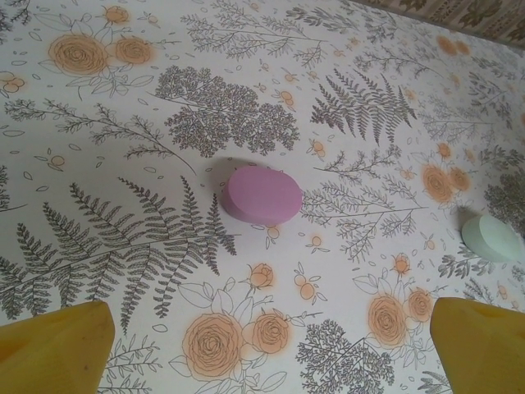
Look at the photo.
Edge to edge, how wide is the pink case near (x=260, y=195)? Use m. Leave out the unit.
0.058
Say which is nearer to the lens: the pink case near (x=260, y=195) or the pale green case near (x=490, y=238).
pink case
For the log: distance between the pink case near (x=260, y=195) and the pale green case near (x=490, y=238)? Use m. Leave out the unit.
0.248
